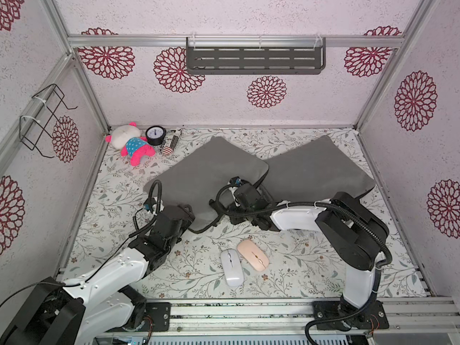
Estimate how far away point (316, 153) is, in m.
1.121
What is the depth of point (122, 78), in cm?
108.1
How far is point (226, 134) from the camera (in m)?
1.220
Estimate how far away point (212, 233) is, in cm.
91.9
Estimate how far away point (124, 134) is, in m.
1.112
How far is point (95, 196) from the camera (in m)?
1.010
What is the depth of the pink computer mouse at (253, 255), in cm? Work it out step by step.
Physical span ≈ 12.1 cm
Edge pixels: (240, 240), (266, 270)
Span in pixels = √((266 - 240)² + (270 - 240)²) = 40 px
Focal length ≈ 270 px
Depth = focal length × physical span / span in pixels = 270 × 12.1 / 40 = 81.7 cm
